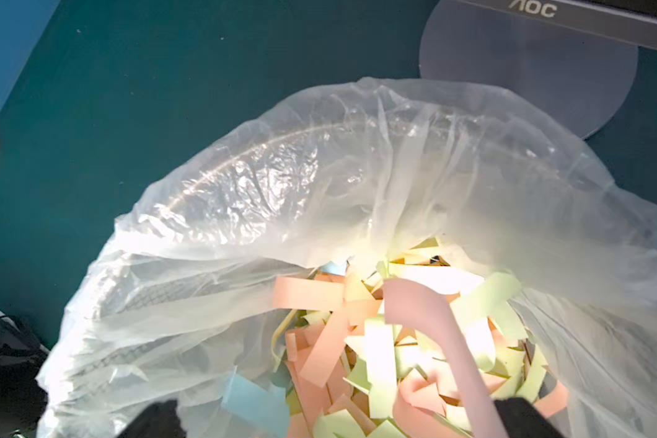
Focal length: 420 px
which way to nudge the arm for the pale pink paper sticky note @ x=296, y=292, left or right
Left.
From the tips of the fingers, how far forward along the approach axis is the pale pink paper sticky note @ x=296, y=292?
~170 mm.
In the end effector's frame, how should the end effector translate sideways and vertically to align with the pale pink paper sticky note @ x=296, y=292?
27 mm left; 100 mm down.
